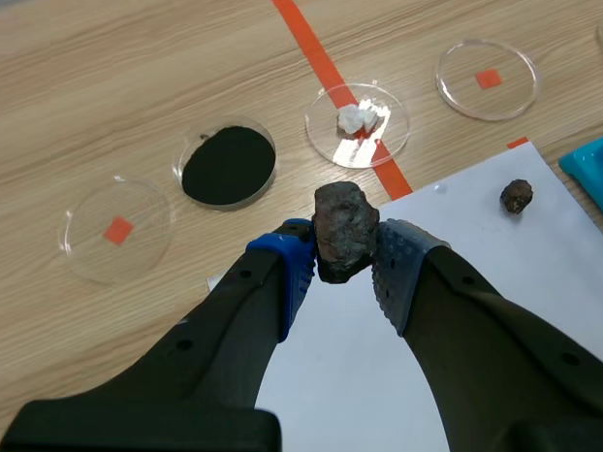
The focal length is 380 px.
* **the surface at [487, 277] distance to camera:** 28 cm
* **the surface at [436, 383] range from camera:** 11 cm
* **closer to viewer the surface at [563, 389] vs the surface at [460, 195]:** the surface at [563, 389]
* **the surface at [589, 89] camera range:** 33 cm
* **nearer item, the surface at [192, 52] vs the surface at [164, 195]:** the surface at [164, 195]
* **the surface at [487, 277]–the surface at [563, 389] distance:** 23 cm
